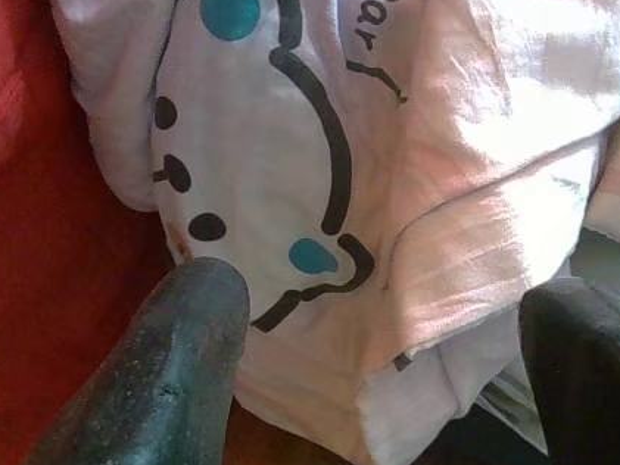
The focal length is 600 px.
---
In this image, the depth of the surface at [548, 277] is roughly 8 inches.
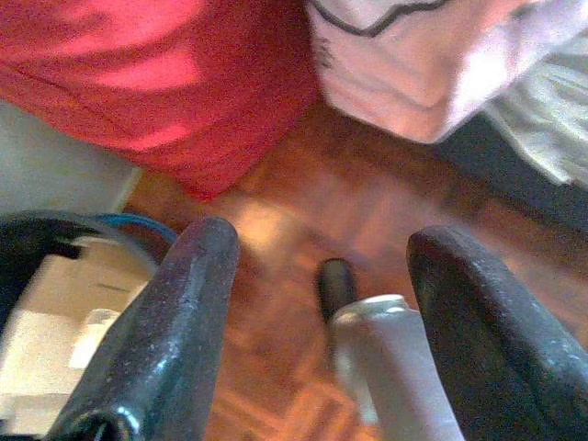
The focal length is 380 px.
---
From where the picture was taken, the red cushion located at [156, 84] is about 13 inches away.
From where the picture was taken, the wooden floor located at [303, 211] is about 26 inches away.
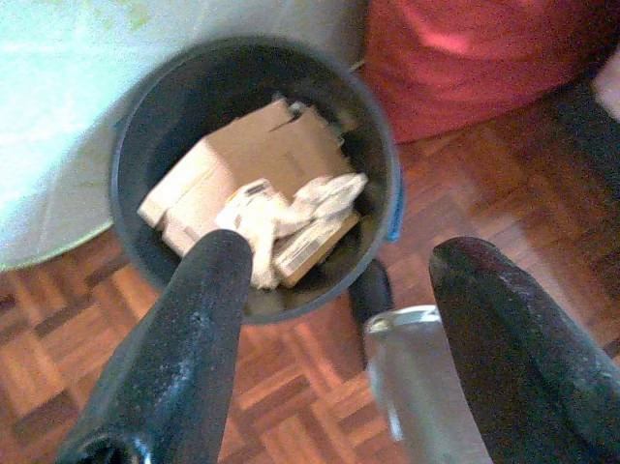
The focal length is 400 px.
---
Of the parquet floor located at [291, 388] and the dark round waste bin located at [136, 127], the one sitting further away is the parquet floor.
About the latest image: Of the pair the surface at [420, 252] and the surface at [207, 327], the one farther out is the surface at [420, 252].
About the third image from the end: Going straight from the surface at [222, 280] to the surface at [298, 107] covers 8 inches.
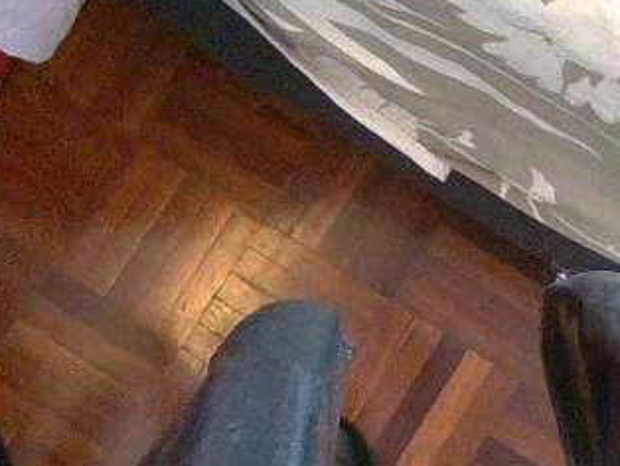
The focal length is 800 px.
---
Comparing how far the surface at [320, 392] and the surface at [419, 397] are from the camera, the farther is the surface at [419, 397].
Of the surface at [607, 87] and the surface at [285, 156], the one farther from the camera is the surface at [285, 156].
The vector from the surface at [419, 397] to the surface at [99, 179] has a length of 13 inches.
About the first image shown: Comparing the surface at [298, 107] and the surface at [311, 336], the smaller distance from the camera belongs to the surface at [298, 107].
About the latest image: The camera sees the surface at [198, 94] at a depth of 27 inches.
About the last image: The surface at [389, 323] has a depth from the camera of 26 inches.
